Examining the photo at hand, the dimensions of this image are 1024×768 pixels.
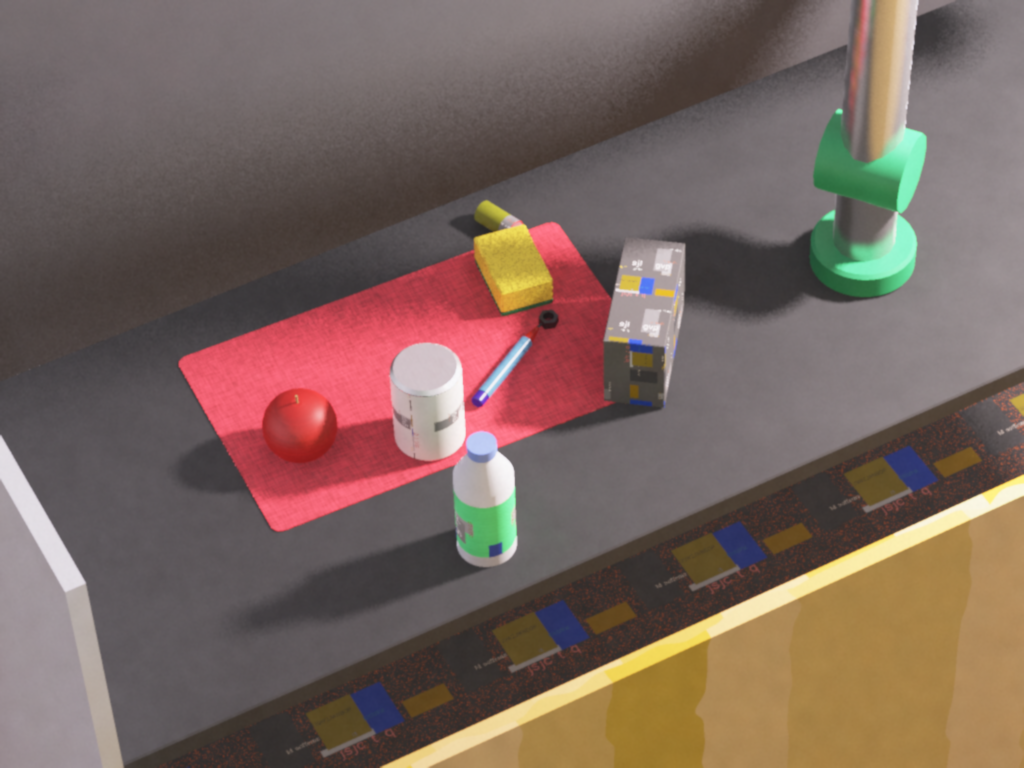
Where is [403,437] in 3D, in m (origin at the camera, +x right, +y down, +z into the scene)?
(-0.113, 0.056, 3.323)

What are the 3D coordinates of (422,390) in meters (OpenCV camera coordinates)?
(-0.092, 0.007, 3.259)

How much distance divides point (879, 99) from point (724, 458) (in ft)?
1.332

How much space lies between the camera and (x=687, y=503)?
3.295 m

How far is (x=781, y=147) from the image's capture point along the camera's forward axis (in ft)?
11.949

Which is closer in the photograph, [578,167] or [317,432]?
[317,432]

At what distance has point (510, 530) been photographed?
3224 mm

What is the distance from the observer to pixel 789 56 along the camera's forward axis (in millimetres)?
4075

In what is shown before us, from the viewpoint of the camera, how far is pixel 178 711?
10.288ft

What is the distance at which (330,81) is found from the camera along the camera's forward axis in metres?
3.699

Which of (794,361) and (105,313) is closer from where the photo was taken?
(794,361)

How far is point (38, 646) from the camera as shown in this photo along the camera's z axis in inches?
123.92

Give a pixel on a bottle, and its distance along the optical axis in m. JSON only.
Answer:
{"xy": [484, 503], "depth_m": 3.171}

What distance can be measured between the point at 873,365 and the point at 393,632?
2.016ft

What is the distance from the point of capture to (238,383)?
3421 mm

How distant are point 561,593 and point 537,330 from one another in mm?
1012

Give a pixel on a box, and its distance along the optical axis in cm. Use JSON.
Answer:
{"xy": [644, 322], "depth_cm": 333.3}

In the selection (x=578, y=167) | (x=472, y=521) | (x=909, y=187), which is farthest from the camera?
(x=578, y=167)

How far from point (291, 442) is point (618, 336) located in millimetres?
357
